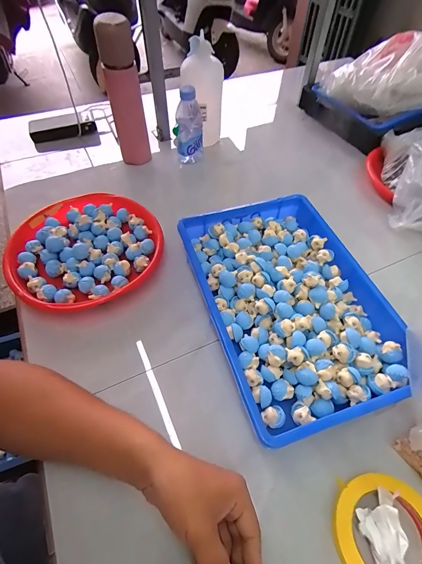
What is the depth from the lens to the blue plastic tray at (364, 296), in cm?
47.0
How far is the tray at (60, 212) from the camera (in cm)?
53.2
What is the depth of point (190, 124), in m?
0.645
